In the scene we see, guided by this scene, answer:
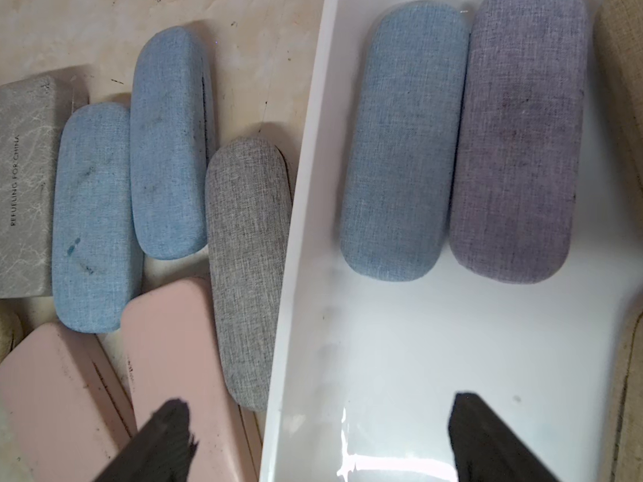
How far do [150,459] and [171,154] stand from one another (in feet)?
0.723

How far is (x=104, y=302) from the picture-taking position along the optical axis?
274 millimetres

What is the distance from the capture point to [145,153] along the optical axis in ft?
0.885

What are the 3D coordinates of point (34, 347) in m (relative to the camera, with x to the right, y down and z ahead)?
(-0.210, 0.072, 0.283)

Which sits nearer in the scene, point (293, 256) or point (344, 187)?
point (293, 256)

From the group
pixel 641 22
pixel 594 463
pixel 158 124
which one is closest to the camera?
pixel 641 22

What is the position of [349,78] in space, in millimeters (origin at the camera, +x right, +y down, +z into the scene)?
(17, -93, 229)

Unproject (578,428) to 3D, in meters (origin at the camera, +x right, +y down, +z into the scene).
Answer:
(0.142, 0.096, 0.223)

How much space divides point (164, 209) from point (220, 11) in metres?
0.165

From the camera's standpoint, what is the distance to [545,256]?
0.204m

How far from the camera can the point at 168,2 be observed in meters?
0.320

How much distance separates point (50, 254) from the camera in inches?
11.31

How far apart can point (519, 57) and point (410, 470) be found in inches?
9.16

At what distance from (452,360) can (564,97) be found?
152mm

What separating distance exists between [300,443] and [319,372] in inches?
1.40

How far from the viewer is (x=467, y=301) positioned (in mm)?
242

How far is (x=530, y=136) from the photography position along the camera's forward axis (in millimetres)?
204

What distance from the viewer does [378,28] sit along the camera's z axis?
0.238 metres

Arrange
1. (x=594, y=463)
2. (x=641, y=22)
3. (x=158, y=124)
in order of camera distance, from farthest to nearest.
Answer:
(x=158, y=124) → (x=594, y=463) → (x=641, y=22)

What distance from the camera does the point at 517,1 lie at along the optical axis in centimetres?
21.4

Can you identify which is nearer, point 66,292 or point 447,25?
point 447,25

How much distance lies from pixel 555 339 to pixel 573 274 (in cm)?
3.6

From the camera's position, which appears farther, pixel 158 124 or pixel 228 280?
pixel 158 124
